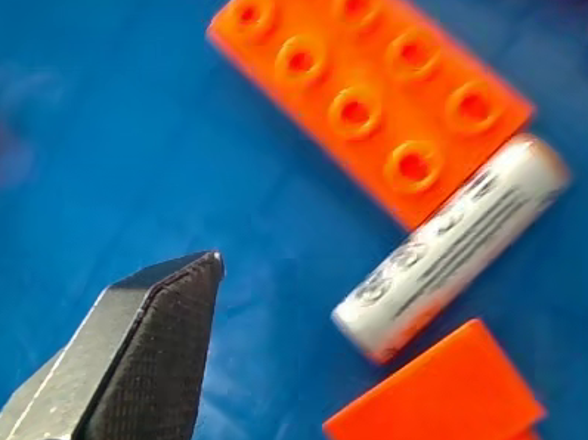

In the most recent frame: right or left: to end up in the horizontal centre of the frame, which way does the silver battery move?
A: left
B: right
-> A
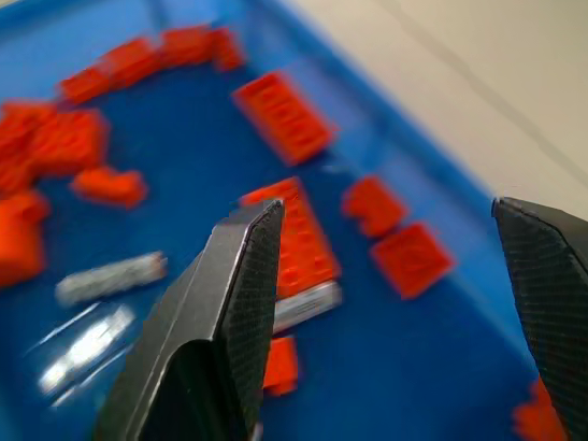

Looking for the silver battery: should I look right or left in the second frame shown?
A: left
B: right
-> A
